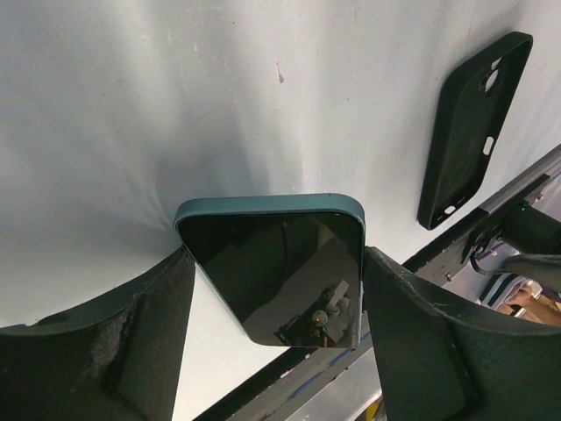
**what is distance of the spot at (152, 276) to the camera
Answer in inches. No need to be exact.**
Approximately 4 in.

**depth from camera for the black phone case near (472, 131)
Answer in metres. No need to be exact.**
Approximately 0.26 m.

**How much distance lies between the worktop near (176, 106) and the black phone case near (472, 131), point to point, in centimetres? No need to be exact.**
Approximately 23 cm.

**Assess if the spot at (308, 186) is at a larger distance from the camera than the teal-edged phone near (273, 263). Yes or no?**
Yes.

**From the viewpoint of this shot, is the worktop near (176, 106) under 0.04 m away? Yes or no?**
No.

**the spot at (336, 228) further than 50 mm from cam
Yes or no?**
Yes.

